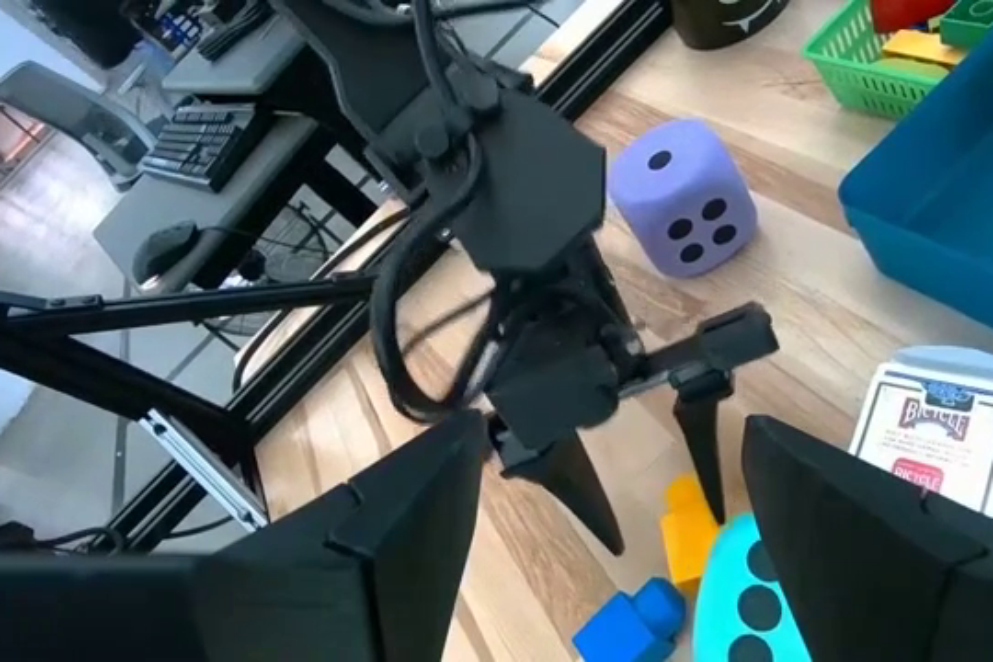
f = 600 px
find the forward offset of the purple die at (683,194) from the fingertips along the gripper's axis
29 centimeters or so.
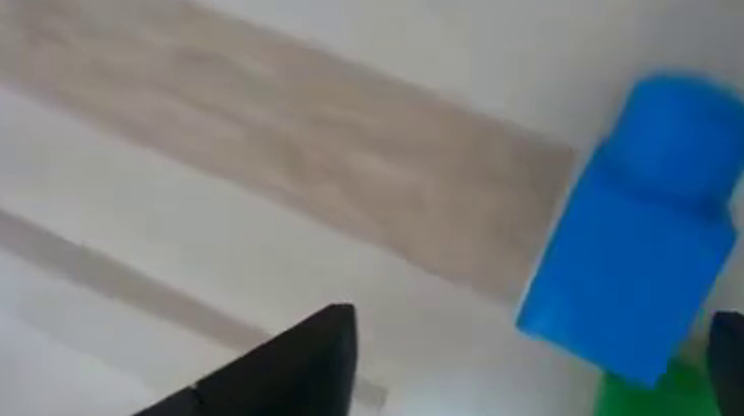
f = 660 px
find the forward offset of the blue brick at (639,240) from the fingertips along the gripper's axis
2 centimeters or so.
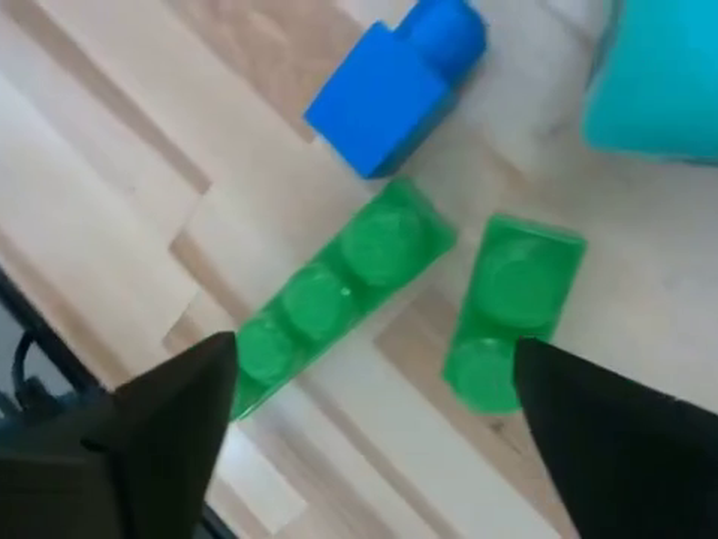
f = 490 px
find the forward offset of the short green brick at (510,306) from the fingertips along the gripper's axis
4 centimeters or so.
